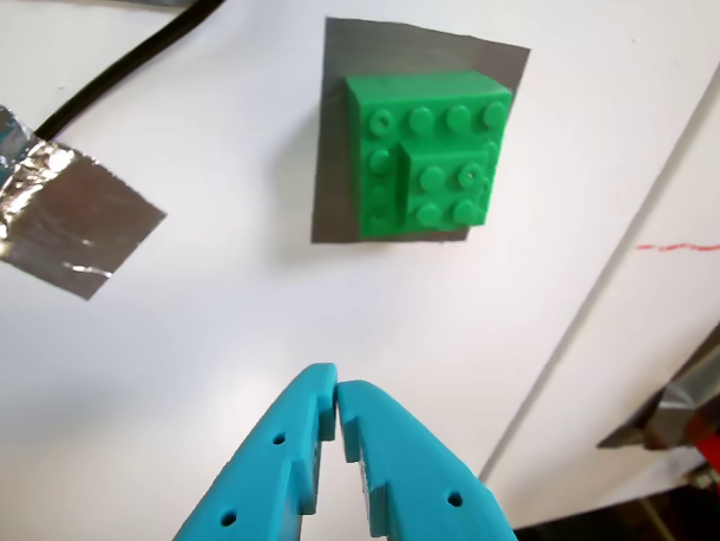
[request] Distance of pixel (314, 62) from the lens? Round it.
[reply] 10 cm.
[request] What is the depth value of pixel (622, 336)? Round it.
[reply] 20 cm.
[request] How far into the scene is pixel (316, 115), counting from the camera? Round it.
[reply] 11 cm.
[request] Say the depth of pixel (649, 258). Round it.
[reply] 17 cm.
